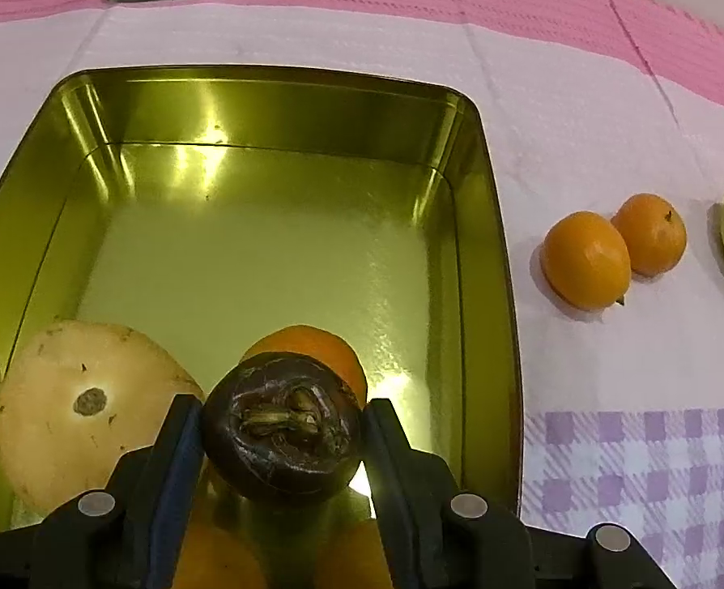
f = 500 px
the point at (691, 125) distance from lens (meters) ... 0.284
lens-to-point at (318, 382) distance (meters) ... 0.112
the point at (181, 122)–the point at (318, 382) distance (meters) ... 0.147
